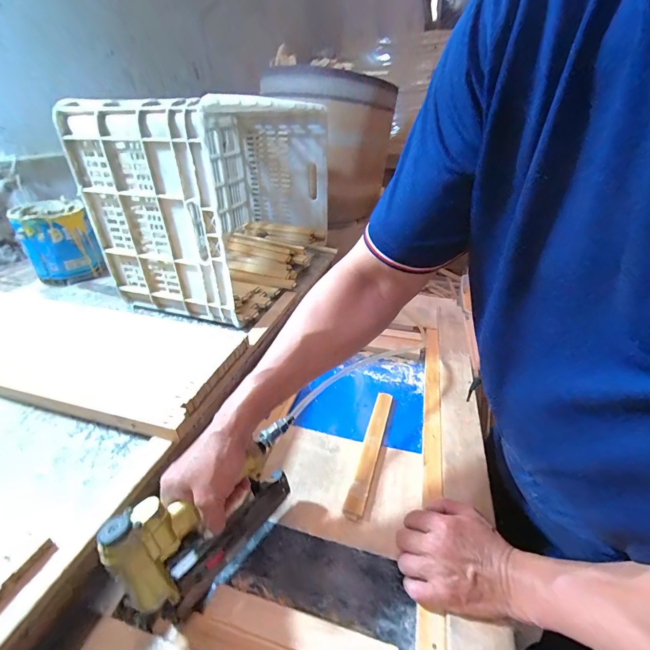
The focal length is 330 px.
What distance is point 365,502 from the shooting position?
18.37 inches

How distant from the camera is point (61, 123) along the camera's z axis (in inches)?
21.98

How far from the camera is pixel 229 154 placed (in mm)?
1016

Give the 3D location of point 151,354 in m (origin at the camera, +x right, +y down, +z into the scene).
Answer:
(-0.357, 0.060, 0.676)

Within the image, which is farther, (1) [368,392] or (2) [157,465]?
(1) [368,392]

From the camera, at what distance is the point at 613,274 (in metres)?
0.195

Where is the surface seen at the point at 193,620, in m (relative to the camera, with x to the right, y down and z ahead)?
(-0.141, 0.319, 0.354)

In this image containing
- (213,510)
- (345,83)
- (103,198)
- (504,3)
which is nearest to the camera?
(504,3)

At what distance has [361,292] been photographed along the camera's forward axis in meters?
0.363

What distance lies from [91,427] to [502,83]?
0.600 metres

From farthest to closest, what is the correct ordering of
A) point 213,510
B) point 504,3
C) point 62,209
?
point 62,209 > point 213,510 > point 504,3

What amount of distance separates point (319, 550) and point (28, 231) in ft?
2.945

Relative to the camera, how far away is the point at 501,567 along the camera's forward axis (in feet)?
1.142

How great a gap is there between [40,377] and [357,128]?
131.6 cm

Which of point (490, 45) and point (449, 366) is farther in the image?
point (449, 366)

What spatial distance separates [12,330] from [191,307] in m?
0.419

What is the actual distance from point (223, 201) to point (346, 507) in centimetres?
92.8

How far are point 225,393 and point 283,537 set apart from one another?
0.230 meters

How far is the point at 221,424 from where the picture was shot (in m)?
0.347

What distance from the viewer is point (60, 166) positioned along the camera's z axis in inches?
39.67

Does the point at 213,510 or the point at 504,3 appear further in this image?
the point at 213,510

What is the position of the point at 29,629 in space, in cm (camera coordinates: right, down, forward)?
(-25.8, 26.7, 28.8)

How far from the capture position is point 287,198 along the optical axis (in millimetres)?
1080
